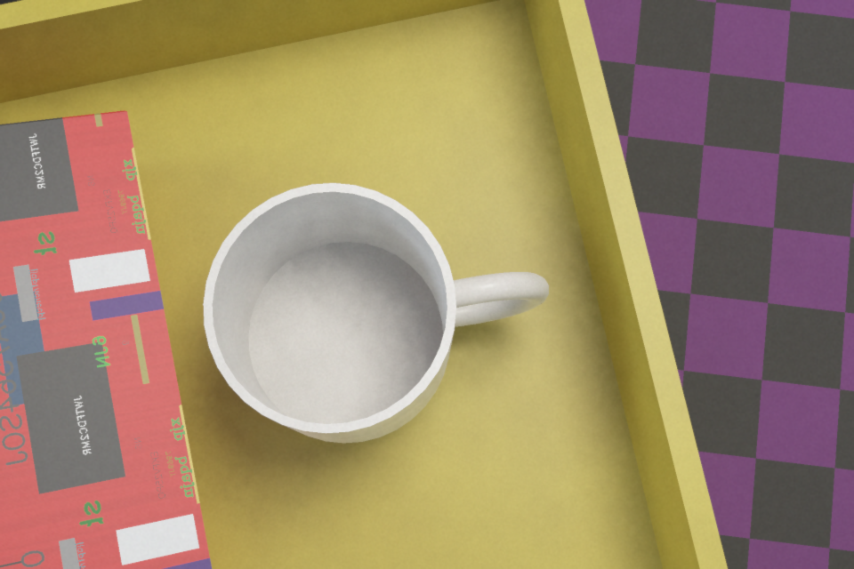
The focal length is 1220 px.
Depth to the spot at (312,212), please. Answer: around 45cm
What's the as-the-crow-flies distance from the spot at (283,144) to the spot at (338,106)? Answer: around 3cm
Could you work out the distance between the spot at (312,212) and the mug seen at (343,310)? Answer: around 7cm
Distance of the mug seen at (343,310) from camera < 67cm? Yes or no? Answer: yes
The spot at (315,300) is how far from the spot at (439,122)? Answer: around 9cm
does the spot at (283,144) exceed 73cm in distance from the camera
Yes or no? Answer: no
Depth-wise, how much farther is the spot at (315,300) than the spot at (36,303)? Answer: around 8cm
